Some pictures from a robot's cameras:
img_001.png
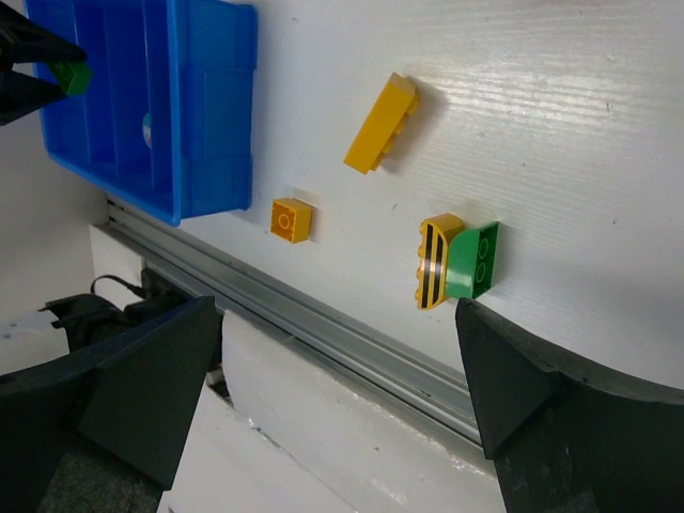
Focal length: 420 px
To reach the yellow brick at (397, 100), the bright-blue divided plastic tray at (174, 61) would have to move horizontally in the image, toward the right.
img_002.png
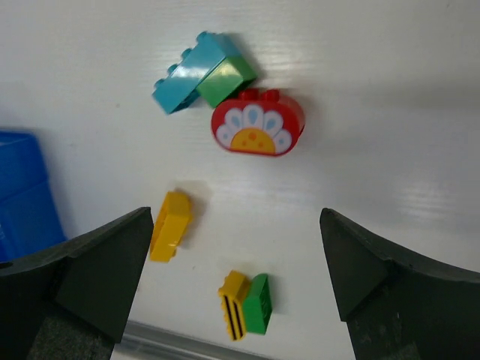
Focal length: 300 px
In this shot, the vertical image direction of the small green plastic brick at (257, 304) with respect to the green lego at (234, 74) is down.
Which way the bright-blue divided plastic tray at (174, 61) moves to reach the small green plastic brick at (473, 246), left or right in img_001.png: right.
